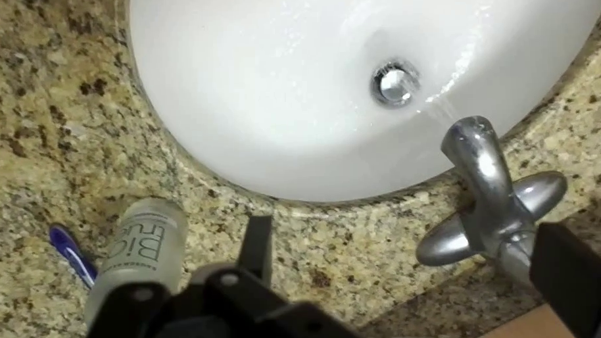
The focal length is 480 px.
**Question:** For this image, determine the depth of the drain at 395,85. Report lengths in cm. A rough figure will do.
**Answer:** 45 centimeters.

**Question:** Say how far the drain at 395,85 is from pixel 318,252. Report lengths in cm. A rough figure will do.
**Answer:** 18 centimeters.

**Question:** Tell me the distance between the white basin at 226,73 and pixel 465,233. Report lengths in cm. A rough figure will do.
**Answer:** 26 centimeters.

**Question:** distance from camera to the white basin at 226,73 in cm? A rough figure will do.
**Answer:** 42 centimeters.

